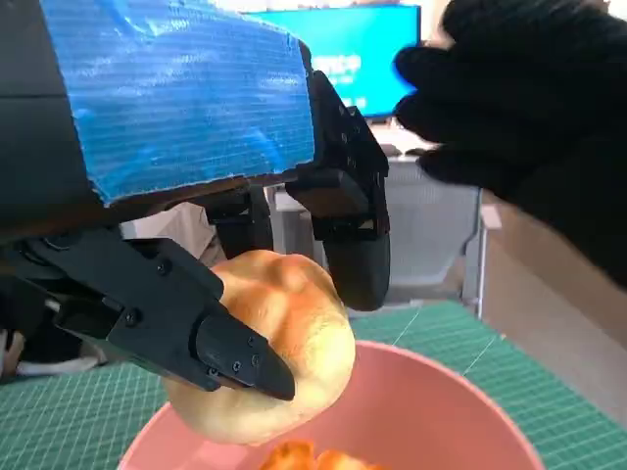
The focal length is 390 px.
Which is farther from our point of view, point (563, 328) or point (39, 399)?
point (563, 328)

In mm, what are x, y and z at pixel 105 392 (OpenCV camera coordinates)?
(-199, 149, 365)

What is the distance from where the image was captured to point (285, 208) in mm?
1353

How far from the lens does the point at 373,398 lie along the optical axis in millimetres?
267

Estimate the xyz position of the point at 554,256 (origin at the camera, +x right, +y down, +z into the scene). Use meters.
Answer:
(1.542, 0.118, 2.420)

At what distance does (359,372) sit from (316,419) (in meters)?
0.04

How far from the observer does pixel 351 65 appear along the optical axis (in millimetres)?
1302

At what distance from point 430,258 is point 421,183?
0.750ft

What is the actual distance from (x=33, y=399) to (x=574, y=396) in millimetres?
500

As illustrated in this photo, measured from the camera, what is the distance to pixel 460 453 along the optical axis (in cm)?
22.3

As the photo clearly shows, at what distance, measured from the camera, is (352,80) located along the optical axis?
1.32m

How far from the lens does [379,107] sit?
1359mm

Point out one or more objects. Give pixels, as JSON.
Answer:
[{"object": "pale bread roll", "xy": [310, 349]}]

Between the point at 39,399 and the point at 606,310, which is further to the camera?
the point at 606,310

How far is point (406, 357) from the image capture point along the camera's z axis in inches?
10.21

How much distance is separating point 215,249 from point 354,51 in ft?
5.46

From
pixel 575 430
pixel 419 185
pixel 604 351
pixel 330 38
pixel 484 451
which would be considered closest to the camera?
pixel 484 451

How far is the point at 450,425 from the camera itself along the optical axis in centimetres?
23.4
